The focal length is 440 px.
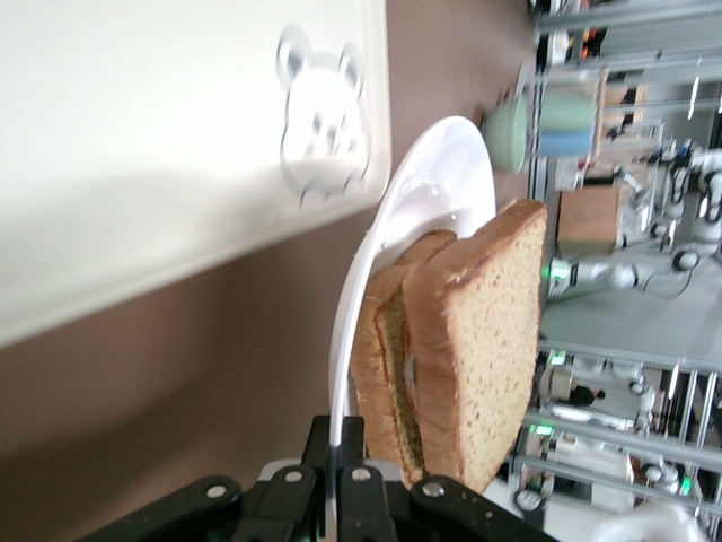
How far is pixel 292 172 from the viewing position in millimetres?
264

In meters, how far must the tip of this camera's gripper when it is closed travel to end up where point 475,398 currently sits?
0.066

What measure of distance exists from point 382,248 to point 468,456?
0.103 m

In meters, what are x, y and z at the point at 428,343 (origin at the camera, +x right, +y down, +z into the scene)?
(0.024, 0.026, 0.167)

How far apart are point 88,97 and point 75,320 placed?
0.080 meters

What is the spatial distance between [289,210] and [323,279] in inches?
2.48

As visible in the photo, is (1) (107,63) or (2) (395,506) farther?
(1) (107,63)

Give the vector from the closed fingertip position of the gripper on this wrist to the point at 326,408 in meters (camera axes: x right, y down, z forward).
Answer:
(-0.018, 0.037, 0.162)

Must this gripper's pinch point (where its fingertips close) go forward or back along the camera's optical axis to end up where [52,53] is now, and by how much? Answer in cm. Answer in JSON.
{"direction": "back", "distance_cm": 2.1}

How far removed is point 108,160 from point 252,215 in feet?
0.267

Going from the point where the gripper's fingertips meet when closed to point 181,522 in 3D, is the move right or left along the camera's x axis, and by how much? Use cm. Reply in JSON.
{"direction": "left", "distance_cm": 3.1}

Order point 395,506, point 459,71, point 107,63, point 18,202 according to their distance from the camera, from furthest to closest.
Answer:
point 459,71
point 107,63
point 18,202
point 395,506

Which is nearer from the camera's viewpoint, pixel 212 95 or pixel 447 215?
pixel 212 95

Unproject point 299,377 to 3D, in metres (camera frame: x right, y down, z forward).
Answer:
(-0.043, 0.068, 0.291)

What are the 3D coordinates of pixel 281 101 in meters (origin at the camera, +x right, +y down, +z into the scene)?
(-0.047, -0.099, 0.248)

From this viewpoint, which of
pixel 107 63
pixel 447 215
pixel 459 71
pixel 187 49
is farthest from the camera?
pixel 459 71

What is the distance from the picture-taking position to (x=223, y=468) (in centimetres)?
23.4

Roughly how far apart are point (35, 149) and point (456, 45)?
0.519 metres

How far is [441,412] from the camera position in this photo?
182 millimetres

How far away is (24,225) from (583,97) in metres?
1.028

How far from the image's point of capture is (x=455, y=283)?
0.533ft

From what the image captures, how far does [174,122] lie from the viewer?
0.609 ft

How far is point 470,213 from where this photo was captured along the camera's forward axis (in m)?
0.265

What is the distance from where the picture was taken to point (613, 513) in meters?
0.766

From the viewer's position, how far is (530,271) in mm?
226

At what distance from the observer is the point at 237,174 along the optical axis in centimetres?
22.2

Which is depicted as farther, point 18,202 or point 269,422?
point 269,422
